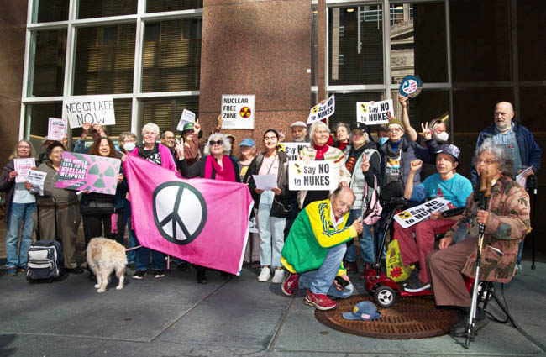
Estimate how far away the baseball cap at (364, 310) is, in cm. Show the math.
Edge pixels: (342, 314), (381, 314)
Real size ≈ 37.0 cm
Size in pixels = 381 - 342 = 39 px
Focal length ≈ 410 px
Distance = focal length · real size / size in pixels = 410 · 37.0 / 39 = 389.0 cm
